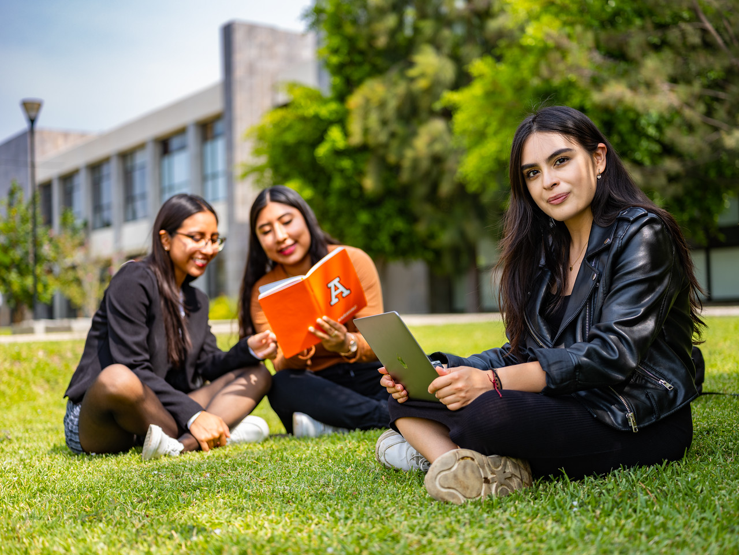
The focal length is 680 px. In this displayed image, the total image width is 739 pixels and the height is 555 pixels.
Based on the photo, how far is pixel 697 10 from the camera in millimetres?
10398

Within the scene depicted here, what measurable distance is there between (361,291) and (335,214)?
1646 cm

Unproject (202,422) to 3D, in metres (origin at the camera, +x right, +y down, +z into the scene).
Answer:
(-0.88, 0.77, 3.60)

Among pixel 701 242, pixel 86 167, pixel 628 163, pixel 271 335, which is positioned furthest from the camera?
pixel 86 167

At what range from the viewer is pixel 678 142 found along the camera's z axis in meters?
11.3

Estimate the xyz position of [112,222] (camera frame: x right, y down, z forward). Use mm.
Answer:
(-13161, -2828, 34812)

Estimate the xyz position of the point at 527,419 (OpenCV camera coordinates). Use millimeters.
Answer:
(508, 455, 2178)

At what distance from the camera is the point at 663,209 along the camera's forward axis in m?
2.37

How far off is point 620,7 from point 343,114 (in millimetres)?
8995

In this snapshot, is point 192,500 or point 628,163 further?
point 628,163

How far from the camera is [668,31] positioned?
11328mm

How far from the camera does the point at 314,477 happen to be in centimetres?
275

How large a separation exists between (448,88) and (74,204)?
92.2 ft

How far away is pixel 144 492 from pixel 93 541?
60cm

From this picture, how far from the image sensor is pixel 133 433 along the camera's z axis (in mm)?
3590

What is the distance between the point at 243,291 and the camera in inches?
168

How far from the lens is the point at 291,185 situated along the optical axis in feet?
63.4

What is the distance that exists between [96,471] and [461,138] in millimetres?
13718

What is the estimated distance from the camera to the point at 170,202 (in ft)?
12.8

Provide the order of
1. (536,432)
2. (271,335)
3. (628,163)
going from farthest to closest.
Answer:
(628,163) > (271,335) > (536,432)

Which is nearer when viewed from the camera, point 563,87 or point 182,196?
point 182,196

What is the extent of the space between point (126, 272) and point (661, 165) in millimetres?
10532

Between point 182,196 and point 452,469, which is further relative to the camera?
point 182,196
